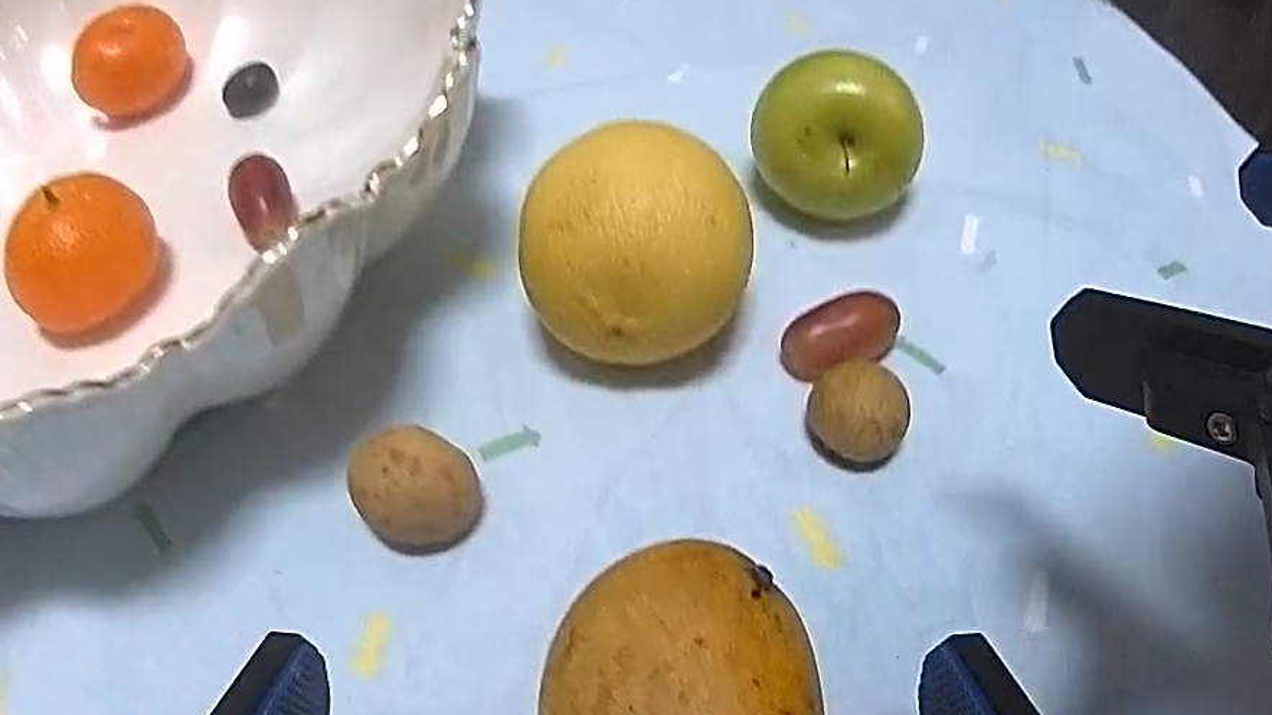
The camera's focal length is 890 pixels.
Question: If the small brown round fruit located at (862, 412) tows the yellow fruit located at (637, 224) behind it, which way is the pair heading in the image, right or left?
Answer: right

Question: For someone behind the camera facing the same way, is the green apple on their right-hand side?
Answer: yes

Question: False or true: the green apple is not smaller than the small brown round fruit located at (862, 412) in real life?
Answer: true

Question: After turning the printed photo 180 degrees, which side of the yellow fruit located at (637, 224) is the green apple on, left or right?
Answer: left

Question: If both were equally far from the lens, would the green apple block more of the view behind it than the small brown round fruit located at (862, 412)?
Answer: yes

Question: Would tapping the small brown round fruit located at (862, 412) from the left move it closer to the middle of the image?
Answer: no

